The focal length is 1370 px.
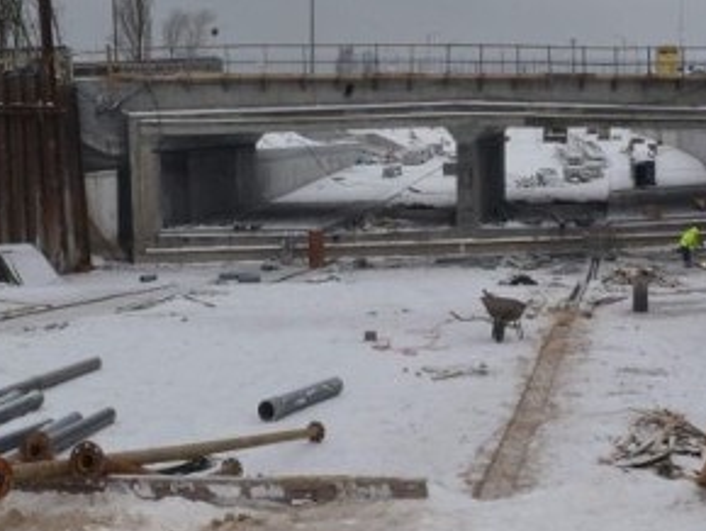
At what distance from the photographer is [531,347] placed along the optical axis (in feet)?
60.6

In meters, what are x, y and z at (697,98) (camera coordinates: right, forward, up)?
(9.43, 37.12, 4.58)

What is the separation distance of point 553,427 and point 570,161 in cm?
6441

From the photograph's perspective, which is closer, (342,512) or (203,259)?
(342,512)

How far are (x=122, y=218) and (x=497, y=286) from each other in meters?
12.9

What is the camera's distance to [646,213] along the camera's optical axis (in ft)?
149

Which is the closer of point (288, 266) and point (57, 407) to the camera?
point (57, 407)

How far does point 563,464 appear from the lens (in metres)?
11.6

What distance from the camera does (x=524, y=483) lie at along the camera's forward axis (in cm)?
1100

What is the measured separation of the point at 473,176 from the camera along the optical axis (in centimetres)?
3694

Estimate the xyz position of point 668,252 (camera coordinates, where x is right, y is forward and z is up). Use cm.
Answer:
(791, 3389, 35)

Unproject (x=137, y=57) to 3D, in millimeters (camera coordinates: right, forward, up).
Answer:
(-8174, 53787, 7922)

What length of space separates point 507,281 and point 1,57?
2586 cm

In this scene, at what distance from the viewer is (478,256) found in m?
34.1

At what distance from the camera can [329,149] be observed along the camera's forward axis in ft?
251

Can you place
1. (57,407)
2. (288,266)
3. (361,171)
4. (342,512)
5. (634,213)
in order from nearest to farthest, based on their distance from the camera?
1. (342,512)
2. (57,407)
3. (288,266)
4. (634,213)
5. (361,171)

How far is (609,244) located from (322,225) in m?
11.8

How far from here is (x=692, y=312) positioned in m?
21.9

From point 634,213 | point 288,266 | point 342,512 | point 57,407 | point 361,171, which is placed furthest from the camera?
point 361,171

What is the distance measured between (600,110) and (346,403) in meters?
24.0

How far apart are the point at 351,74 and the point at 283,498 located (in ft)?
93.3

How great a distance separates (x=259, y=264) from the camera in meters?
32.9

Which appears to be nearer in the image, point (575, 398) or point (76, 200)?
point (575, 398)
